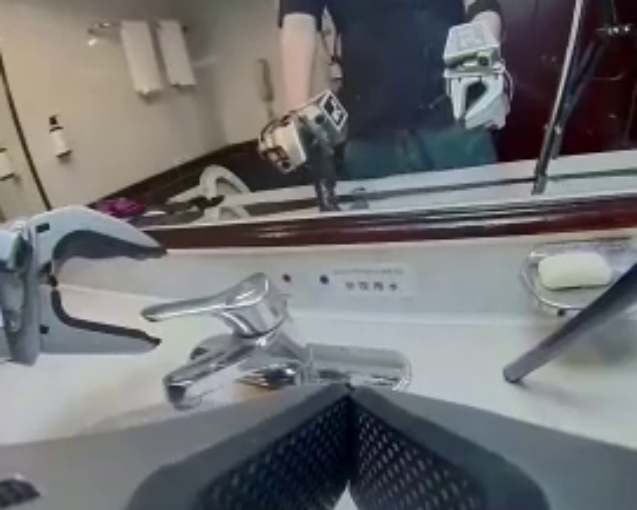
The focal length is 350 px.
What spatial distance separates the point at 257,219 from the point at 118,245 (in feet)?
0.603

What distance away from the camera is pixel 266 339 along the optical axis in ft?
1.091

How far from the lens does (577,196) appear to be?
263 millimetres

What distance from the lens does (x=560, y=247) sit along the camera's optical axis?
0.902ft

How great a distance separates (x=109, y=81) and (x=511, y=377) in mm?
1856

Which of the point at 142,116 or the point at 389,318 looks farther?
the point at 142,116

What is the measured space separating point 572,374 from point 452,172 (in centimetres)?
66.6

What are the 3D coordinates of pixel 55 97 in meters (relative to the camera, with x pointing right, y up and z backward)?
(-1.127, 0.621, -1.238)

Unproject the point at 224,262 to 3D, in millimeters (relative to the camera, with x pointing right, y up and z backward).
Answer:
(-128, -11, -483)

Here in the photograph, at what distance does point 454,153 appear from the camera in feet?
2.758

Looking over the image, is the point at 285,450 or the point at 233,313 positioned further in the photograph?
the point at 233,313

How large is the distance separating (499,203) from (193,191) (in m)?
1.762

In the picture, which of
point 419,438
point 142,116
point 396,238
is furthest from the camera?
point 142,116

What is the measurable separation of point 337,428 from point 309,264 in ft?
1.041

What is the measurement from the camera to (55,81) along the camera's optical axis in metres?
1.222

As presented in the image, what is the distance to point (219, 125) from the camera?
2052 millimetres

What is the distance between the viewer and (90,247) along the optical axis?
0.909 feet

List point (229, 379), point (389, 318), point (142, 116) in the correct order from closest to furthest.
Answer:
1. point (229, 379)
2. point (389, 318)
3. point (142, 116)

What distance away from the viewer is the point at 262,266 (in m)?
0.457

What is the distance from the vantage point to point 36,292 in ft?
0.749

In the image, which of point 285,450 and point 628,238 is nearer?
point 285,450

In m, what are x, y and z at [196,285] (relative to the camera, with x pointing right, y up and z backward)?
(-0.188, -0.049, -0.542)

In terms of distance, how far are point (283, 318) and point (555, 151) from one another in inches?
15.02
